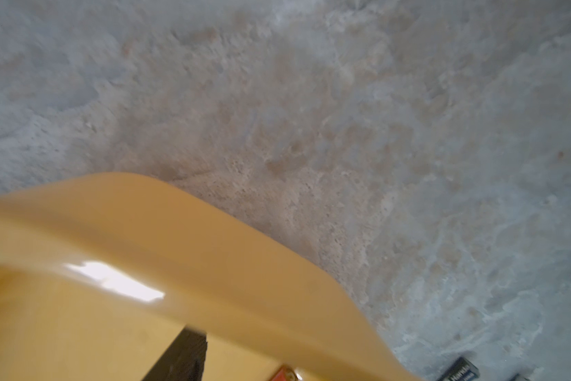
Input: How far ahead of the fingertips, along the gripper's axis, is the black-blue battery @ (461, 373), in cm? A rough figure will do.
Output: Approx. 2 centimeters.
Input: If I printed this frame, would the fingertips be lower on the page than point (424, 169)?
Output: Yes.
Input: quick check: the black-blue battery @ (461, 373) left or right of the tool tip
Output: Right.
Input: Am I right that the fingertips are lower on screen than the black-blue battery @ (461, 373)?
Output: No.
